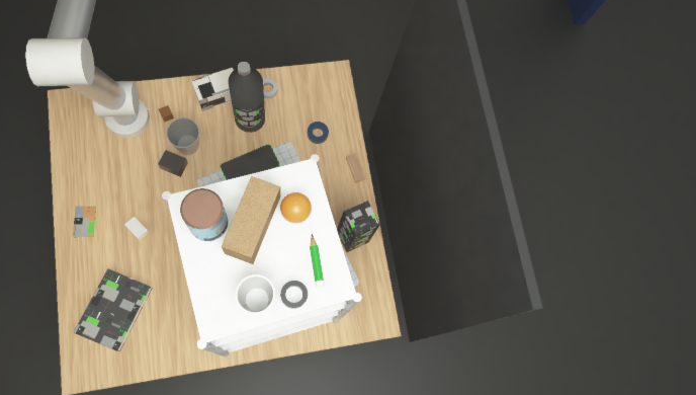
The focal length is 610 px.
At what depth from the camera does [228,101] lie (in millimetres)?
1789

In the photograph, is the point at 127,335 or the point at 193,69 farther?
the point at 193,69

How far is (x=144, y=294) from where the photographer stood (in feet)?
5.240

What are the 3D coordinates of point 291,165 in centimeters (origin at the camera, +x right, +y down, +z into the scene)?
(-11.2, -6.4, 122.9)

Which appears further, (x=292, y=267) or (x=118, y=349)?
(x=118, y=349)

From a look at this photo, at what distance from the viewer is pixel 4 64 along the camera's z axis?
2438 mm

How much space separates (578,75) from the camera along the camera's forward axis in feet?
8.853

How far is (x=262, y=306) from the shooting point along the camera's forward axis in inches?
44.98

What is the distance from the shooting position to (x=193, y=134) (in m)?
1.738

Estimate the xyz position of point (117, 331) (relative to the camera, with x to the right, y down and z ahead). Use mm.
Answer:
(-584, 340, 1565)

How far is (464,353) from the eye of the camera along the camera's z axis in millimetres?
2309

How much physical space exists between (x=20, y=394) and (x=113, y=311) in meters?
0.841

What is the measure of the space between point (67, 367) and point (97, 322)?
0.131 metres

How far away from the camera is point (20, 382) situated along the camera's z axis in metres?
2.126

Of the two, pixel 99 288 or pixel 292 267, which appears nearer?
pixel 292 267

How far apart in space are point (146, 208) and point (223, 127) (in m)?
0.313

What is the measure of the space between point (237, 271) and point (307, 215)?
0.554 feet
